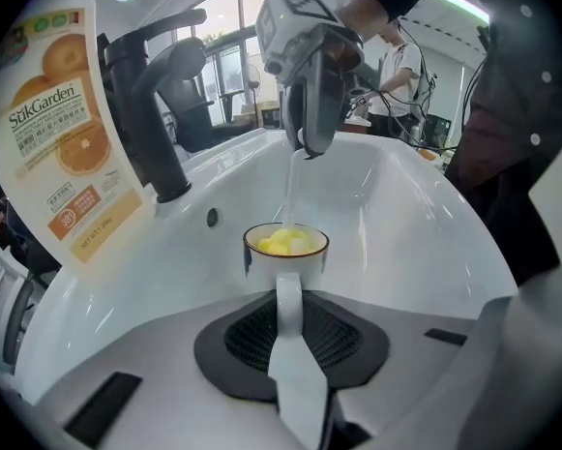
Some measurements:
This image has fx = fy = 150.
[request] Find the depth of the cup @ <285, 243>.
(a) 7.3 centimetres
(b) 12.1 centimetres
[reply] (b) 12.1 centimetres
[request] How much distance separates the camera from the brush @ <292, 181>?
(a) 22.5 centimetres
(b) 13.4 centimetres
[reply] (b) 13.4 centimetres
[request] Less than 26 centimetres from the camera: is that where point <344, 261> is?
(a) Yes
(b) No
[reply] (a) Yes
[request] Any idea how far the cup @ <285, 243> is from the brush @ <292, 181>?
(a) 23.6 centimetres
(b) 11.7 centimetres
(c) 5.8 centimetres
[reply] (c) 5.8 centimetres
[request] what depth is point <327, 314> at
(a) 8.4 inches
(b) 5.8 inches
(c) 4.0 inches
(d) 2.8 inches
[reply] (d) 2.8 inches
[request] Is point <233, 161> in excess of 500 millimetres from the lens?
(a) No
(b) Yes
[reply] (a) No
